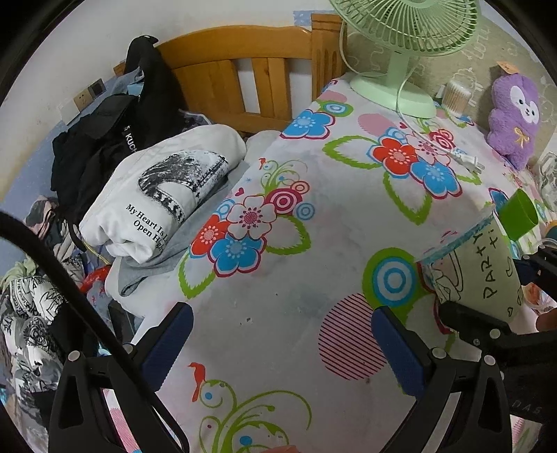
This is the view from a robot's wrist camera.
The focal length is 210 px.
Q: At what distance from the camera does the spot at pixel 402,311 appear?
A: 13.4 cm
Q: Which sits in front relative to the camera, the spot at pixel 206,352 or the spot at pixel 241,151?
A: The spot at pixel 206,352
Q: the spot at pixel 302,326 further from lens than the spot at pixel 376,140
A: No
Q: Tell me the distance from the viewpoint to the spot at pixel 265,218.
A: 17.8 cm
